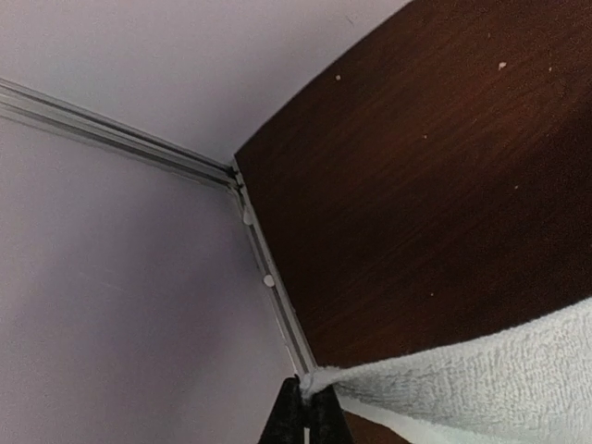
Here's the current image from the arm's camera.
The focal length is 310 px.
| the spot at pixel (561, 201) observed depth | 21 cm. |
| Euclidean the spot at pixel (400, 28)–the spot at pixel (323, 333) | 40 cm. |
| estimated depth of the spot at pixel (187, 405) | 25 cm. |
| direct distance the spot at pixel (62, 222)–the spot at pixel (187, 405) | 22 cm. |
| sensor-to-spot at pixel (62, 222) distance | 25 cm. |
| the spot at pixel (278, 267) or the spot at pixel (76, 190) farther away | The spot at pixel (278, 267). |
| the spot at pixel (400, 28) depth estimate | 34 cm. |
